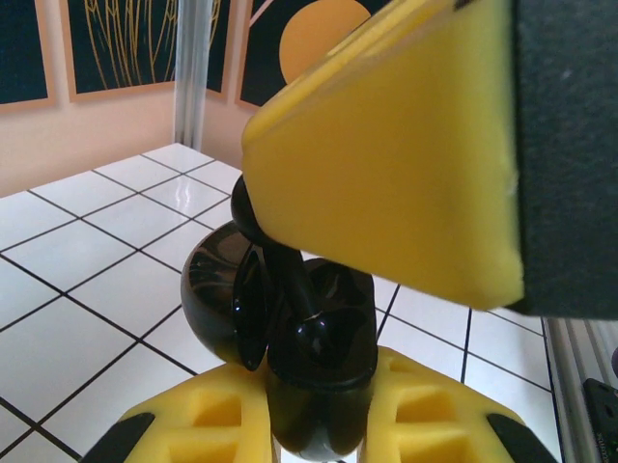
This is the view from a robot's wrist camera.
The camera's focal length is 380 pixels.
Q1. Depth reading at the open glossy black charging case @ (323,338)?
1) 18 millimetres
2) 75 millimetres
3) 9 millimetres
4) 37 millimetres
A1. 2

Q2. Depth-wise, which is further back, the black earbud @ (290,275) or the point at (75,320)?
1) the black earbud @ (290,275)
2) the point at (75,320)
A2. 2

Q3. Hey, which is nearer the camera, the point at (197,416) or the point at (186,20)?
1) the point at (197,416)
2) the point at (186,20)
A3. 1

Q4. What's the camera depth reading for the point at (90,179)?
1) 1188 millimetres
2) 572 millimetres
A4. 2

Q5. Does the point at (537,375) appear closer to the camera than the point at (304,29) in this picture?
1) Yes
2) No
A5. 1

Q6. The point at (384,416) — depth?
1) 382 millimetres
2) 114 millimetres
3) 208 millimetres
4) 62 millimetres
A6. 4

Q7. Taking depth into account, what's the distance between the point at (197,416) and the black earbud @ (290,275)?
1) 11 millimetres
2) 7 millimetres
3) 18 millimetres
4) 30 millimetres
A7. 4

